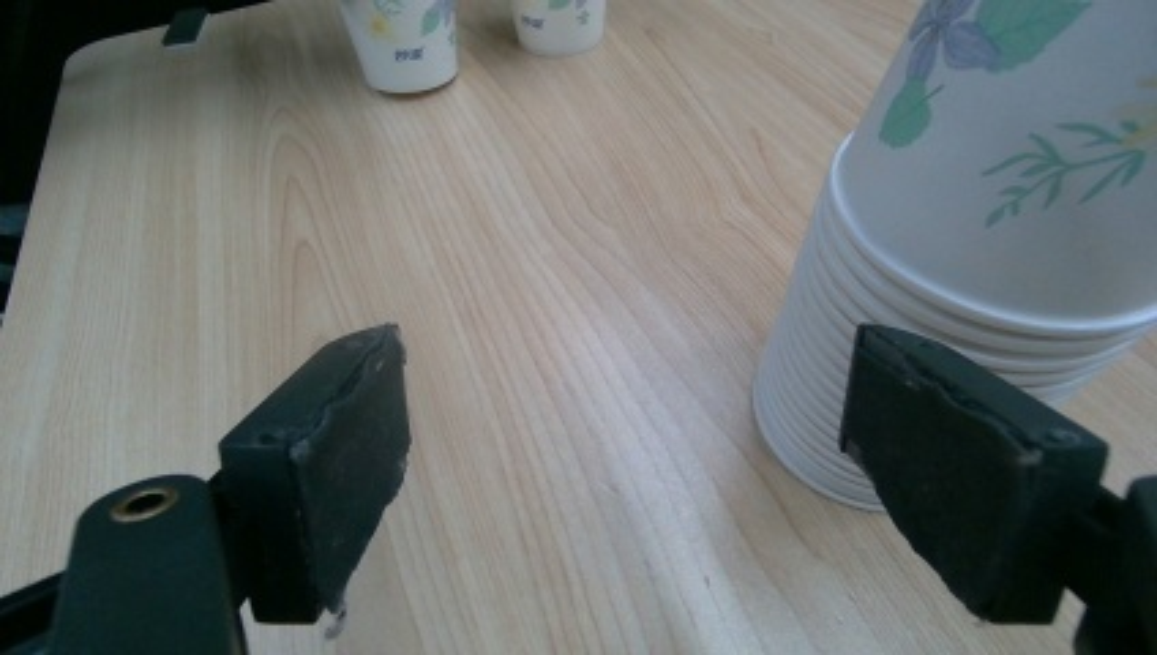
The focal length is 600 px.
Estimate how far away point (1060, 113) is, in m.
0.088
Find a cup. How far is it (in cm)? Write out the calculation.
Location: (402, 31)
Endpoints: (356, 46), (454, 46)
Size in pixels = 454 - 356 = 98 px
Real size ≈ 5.2 cm
Distance = focal length · real size / size in pixels = 600 · 5.2 / 98 = 31.8 cm
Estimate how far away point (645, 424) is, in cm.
20.6
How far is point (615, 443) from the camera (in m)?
0.202
